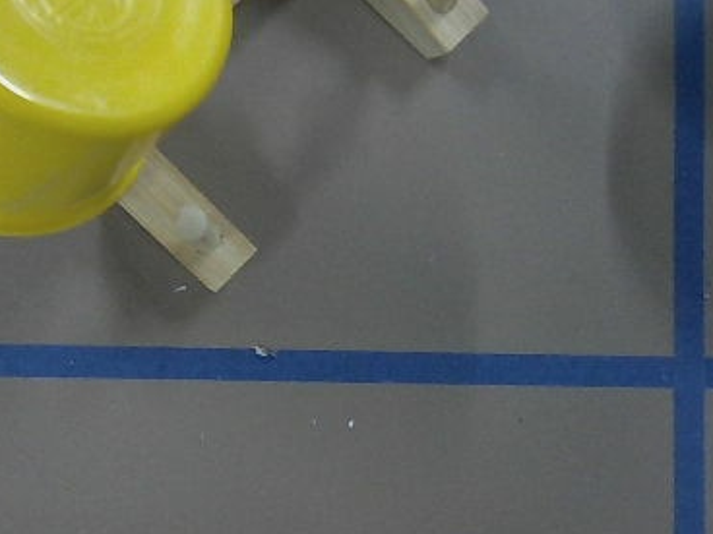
**The spot at <49, 349> — depth? Measure in centimetres.**
~27.1 cm

**The spot at <219, 413> from the spot at <37, 8>, distance? Measure in centimetres.**
~14.2 cm

**If I'm looking through this camera, how far away is the spot at <219, 107>? Measure in centimetres.**
~28.0 cm

**Report the depth value at the spot at <681, 190>. Measure in centimetres.**
~29.3 cm

**What's the distance between the spot at <694, 238> and the spot at <681, 190>? Measure in centimetres.**
~1.6 cm

